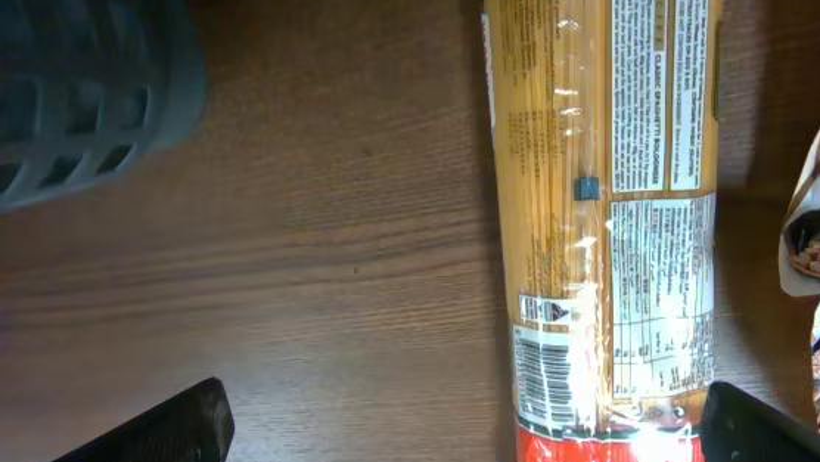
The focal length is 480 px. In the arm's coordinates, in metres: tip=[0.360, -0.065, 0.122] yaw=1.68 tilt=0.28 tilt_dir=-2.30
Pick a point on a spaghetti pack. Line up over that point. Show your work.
Spaghetti pack: pixel (605, 186)
Spot straight below the gripper: (516, 261)
Gap right in the image ~ 0.033 m
Gap up in the image ~ 0.032 m
Image right, in the arm's axes = (cos(yaw), sin(yaw)) = (cos(1.68), sin(1.68)) = (-0.109, 0.994)
Image up, in the arm's axes = (-sin(yaw), cos(yaw)) = (-0.994, -0.109)
Move = gap right * image right + gap up * image up = 0.033 * (-0.109, 0.994) + 0.032 * (-0.994, -0.109) = (-0.035, 0.029) m
Target = tip + move = (0.360, -0.065) + (-0.035, 0.029) = (0.325, -0.036) m
Length of the move = sqrt((-0.035)**2 + 0.029**2) = 0.045 m
Already lined up (within 0.02 m)? 0.045 >= 0.02, so no
